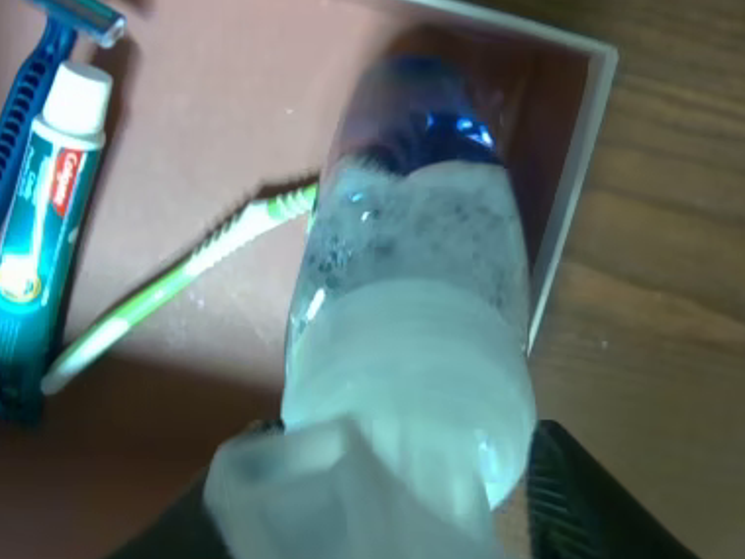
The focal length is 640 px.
**Question:** A stop to keep the toothpaste tube from being dragged toward the gripper should go on which side of the toothpaste tube, left or right, in the camera's view?
**Answer:** right

**Question:** Laying a cloth over one half of the frame, right or left, which half leaves the toothpaste tube covered?
**Answer:** left

